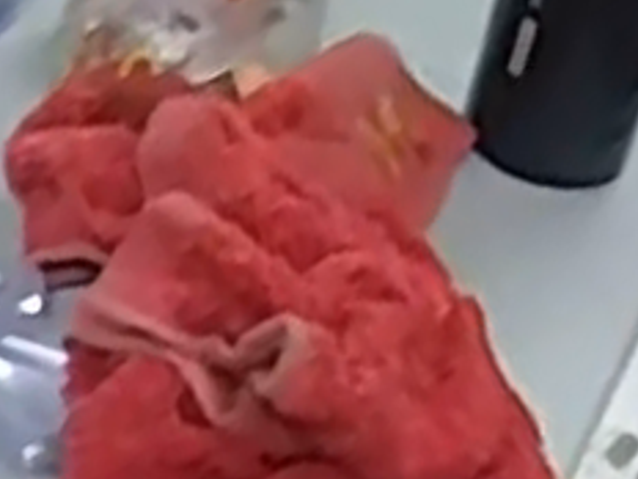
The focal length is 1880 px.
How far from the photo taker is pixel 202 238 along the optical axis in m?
0.55

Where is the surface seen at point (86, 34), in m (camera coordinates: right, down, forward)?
(-0.082, -0.073, 0.663)

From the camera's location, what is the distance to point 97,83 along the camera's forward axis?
0.63 metres

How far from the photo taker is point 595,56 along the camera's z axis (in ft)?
2.29

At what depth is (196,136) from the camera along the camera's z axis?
23.03 inches

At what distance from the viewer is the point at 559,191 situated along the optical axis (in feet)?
2.37

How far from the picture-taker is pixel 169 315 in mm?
551

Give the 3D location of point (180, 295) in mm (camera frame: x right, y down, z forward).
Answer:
(-40, 17, 549)

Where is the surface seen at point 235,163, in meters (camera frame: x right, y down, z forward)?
(-0.026, -0.023, 0.581)

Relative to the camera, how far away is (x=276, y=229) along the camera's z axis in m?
0.56

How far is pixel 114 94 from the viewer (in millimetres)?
627

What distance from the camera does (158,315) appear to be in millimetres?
551
